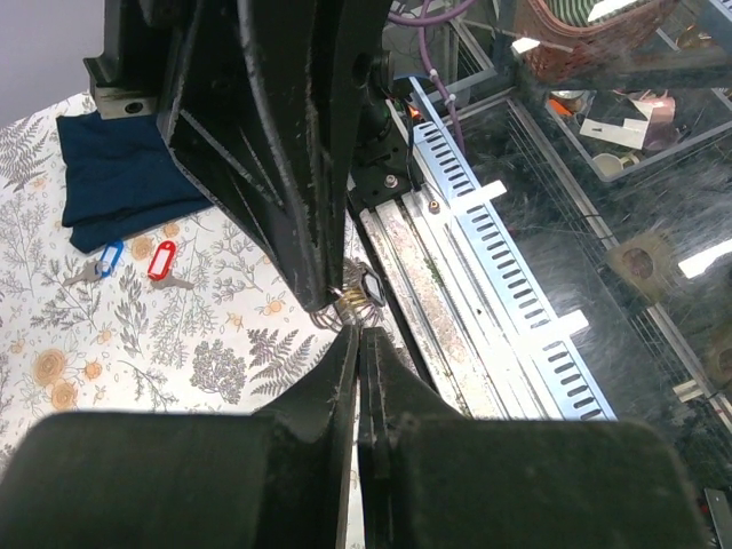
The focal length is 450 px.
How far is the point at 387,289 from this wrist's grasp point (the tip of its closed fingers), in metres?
0.30

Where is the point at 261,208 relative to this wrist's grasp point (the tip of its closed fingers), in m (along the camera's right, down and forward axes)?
(-0.034, -0.044, 0.009)

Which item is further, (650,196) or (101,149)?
(101,149)

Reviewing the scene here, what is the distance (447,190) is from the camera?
47.3 centimetres

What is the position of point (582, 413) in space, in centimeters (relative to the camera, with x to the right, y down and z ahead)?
(18.4, 11.4, 37.9)

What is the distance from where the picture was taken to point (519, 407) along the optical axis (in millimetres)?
390

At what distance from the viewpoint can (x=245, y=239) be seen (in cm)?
49.2

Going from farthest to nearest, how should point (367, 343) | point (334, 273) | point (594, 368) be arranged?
point (594, 368), point (334, 273), point (367, 343)

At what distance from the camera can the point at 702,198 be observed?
1.390 feet

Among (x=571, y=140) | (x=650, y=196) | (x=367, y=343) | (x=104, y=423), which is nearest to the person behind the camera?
(x=104, y=423)

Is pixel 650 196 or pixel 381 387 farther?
pixel 650 196

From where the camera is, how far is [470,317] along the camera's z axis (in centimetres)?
42.4

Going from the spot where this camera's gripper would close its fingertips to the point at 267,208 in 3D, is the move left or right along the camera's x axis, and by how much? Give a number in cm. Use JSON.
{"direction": "left", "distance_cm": 3.2}

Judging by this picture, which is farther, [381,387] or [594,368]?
[594,368]

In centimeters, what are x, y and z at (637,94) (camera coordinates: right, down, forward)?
(28.9, -20.0, 47.2)

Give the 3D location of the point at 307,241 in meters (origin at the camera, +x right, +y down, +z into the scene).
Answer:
(-0.020, -0.012, 0.143)

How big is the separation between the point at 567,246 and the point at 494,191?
0.302ft

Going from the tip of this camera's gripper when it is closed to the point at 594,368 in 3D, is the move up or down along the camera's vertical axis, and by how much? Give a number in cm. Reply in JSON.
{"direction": "down", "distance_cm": 5.9}

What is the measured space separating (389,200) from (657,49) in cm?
34.2

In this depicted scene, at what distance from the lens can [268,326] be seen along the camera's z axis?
1.488ft

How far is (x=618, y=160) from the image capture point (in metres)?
0.45

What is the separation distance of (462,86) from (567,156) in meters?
0.15

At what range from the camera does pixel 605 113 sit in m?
0.47

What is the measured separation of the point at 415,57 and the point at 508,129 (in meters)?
0.15

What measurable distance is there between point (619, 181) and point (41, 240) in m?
0.66

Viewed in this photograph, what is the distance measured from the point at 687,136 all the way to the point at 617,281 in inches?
7.01

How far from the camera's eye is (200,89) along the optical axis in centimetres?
13.6
